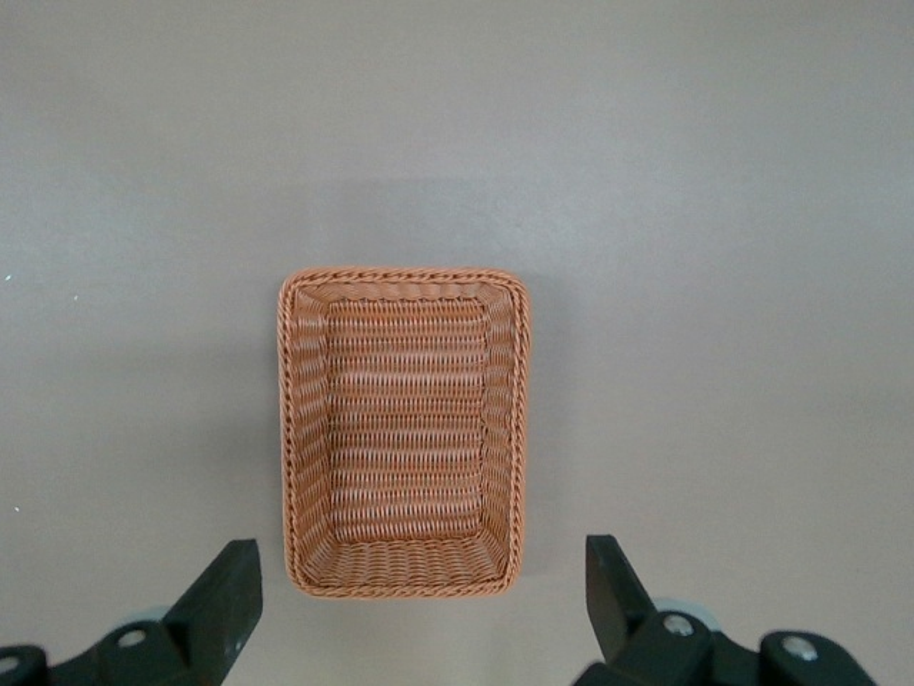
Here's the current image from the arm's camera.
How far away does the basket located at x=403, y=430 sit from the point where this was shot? 60.9 centimeters
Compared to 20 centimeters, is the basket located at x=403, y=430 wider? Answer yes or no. Yes
